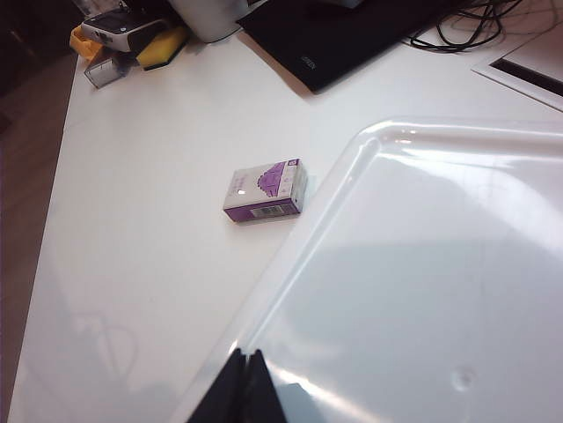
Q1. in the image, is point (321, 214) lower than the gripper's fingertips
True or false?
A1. false

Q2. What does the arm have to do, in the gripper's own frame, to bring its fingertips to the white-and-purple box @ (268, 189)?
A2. 0.5 inches to the left / 4.0 inches down / 10.7 inches forward

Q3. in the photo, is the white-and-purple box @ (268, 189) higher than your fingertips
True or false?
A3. true

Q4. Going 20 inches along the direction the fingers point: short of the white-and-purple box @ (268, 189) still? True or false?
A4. false

